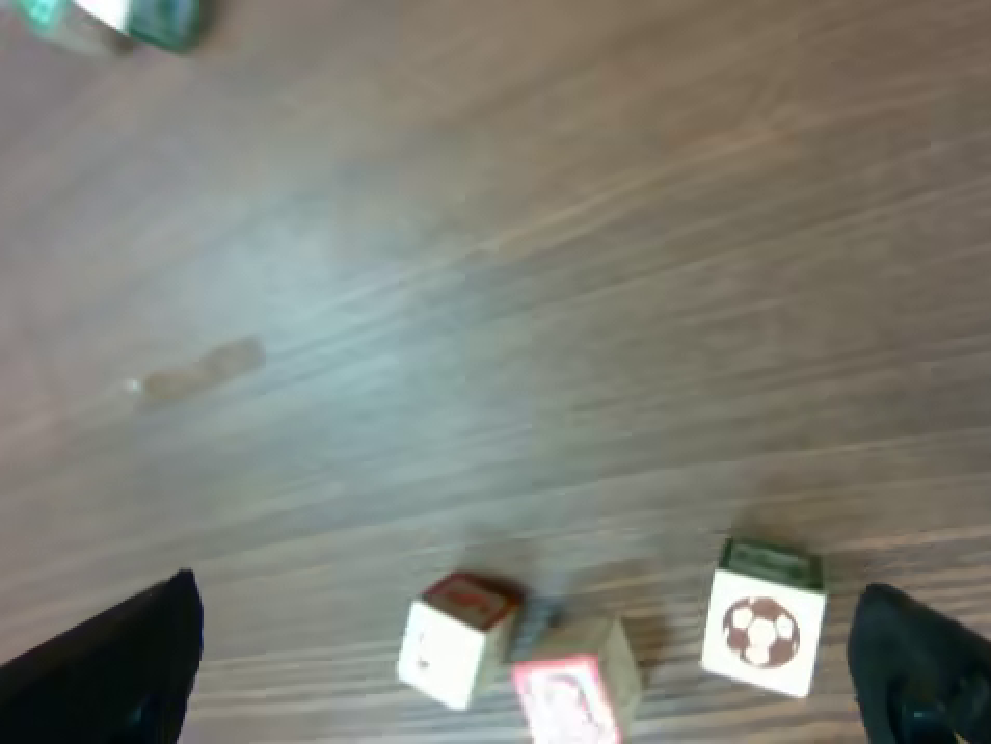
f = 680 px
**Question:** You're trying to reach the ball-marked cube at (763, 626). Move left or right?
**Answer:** right

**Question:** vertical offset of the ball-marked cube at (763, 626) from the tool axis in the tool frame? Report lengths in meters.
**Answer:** 0.072m down

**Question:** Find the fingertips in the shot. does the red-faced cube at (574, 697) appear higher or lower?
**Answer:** lower

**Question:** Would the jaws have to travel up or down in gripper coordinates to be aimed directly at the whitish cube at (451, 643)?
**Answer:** down

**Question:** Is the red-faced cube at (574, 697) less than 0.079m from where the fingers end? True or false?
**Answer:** false

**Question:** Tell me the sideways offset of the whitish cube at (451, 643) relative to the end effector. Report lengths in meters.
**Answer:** 0.025m left

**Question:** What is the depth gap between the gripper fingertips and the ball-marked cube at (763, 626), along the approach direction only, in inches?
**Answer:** roughly 2.7in

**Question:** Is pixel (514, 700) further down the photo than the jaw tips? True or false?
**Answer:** true

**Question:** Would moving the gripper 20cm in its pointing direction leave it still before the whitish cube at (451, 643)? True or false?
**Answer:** false

